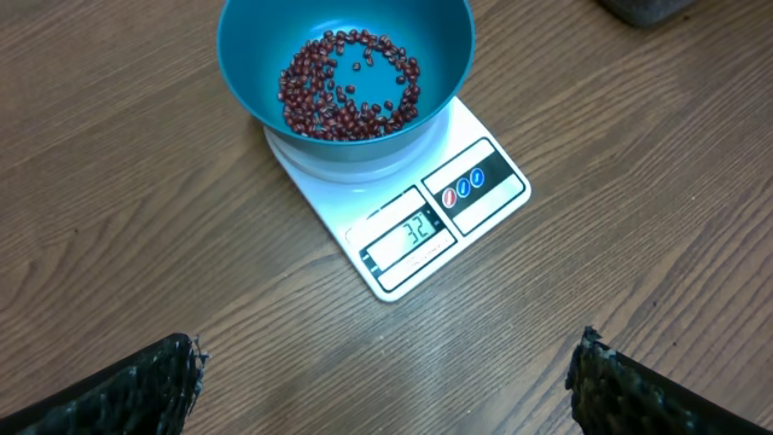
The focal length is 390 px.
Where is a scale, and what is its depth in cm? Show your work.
Location: (406, 206)
Endpoints: (323, 221), (472, 114)
Size in the image = √((472 − 323)² + (221 − 114)²) = 183 px
True size ≈ 15.0 cm
Depth = focal length × true size ÷ size in the image = 390 × 15.0 ÷ 183 = 32.0 cm
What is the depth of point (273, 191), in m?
0.325
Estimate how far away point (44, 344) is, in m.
0.285
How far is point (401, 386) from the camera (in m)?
0.281
